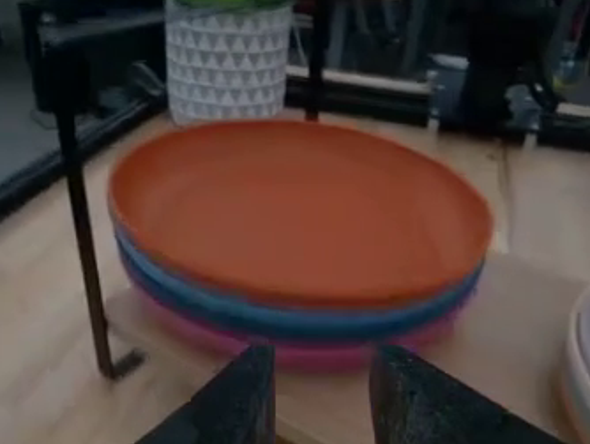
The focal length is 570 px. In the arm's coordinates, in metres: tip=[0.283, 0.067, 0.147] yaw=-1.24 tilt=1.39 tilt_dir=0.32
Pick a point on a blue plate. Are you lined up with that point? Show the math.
Blue plate: pixel (239, 308)
Where the gripper would land, going straight down: below the picture
Offset right in the picture ≈ -0.024 m
Offset up in the picture ≈ 0.109 m
Picture right, in the arm's axes = (cos(yaw), sin(yaw)) = (cos(-1.24), sin(-1.24)) = (0.325, -0.946)
Picture up, in the arm's axes = (-sin(yaw), cos(yaw)) = (0.946, 0.325)
Move = offset right * picture right + offset up * picture up = -0.024 * (0.325, -0.946) + 0.109 * (0.946, 0.325) = (0.095, 0.058) m
Goal = tip + move = (0.283, 0.067) + (0.095, 0.058) = (0.378, 0.125) m
Distance to move = sqrt(0.095^2 + 0.058^2) = 0.111 m
Lined up (within 0.02 m)? 0.111 >= 0.02, so no
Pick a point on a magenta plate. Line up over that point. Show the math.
Magenta plate: pixel (318, 354)
Where the gripper would land, going straight down: below the picture
Offset right in the picture ≈ 0.010 m
Offset up in the picture ≈ 0.107 m
Picture right, in the arm's axes = (cos(yaw), sin(yaw)) = (cos(-1.24), sin(-1.24)) = (0.325, -0.946)
Picture up, in the arm's axes = (-sin(yaw), cos(yaw)) = (0.946, 0.325)
Move = offset right * picture right + offset up * picture up = 0.010 * (0.325, -0.946) + 0.107 * (0.946, 0.325) = (0.104, 0.025) m
Goal = tip + move = (0.283, 0.067) + (0.104, 0.025) = (0.387, 0.092) m
Distance to move = sqrt(0.104^2 + 0.025^2) = 0.107 m
Already lined up (within 0.02 m)? 0.107 >= 0.02, so no
